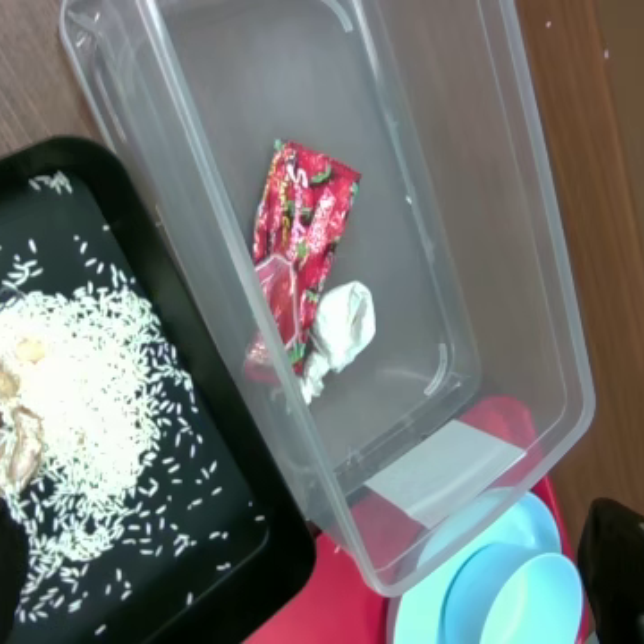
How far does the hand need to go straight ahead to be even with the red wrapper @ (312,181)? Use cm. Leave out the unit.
26.5

